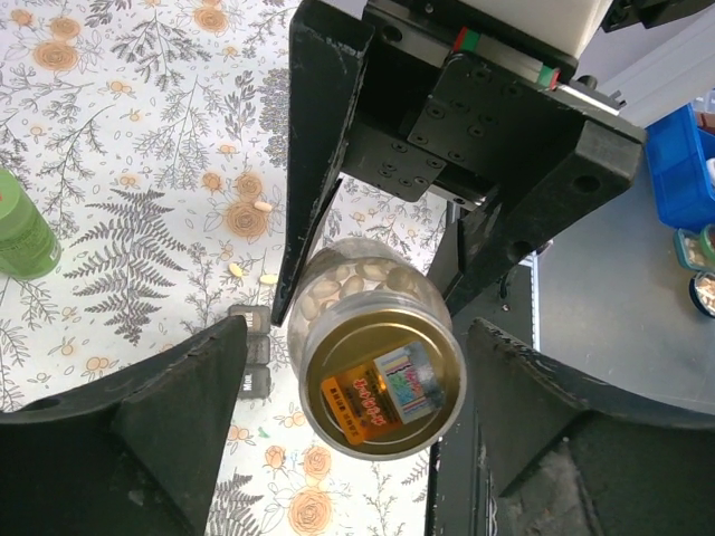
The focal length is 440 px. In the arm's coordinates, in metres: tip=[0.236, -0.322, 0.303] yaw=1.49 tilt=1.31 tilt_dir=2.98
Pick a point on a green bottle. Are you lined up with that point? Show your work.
Green bottle: at (30, 250)
Where the gripper would land if lowered straight down: (353, 328)
Error right in the picture ≈ -0.193 m
Error up in the picture ≈ 0.108 m
Picture right, in the arm's axes = (cos(yaw), sin(yaw)) = (cos(1.49), sin(1.49)) = (0.081, 0.997)
Picture up, in the arm's axes = (-sin(yaw), cos(yaw)) = (-0.997, 0.081)
Move = error right × picture right + error up × picture up = -0.193 × (0.081, 0.997) + 0.108 × (-0.997, 0.081) = (-0.123, -0.184) m
Target = tip + move = (0.236, -0.322) + (-0.123, -0.184) = (0.113, -0.506) m
Length of the move = √((-0.123)² + (-0.184)²) = 0.221 m
Lined up (within 0.02 m)? 0.221 ≥ 0.02, so no
